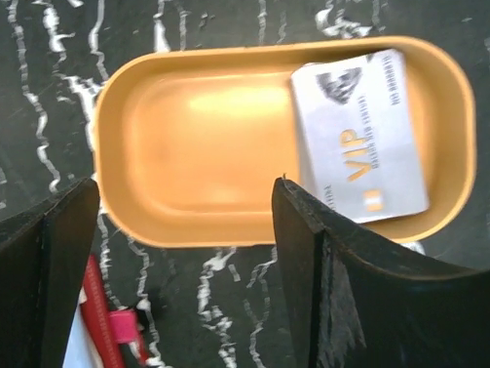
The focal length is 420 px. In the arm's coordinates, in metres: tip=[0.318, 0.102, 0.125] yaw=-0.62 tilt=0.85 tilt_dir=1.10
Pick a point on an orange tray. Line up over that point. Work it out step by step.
Orange tray: at (196, 148)
Going straight down, the gripper lands at: (218, 160)
Error right in the image ≈ -0.013 m
Error up in the image ≈ 0.007 m
Image right, in the arm's axes = (cos(yaw), sin(yaw)) = (cos(-0.62), sin(-0.62)) = (0.814, -0.581)
Image up, in the arm's axes = (-sin(yaw), cos(yaw)) = (0.581, 0.814)
Move = error right × image right + error up × image up = -0.013 × (0.814, -0.581) + 0.007 × (0.581, 0.814) = (-0.007, 0.013) m
New position = tip + move = (0.318, 0.102) + (-0.007, 0.013) = (0.311, 0.115) m
Length of the move = √((-0.007)² + 0.013²) = 0.015 m
Lined up to begin with (within 0.02 m)? 0.015 < 0.02, so yes
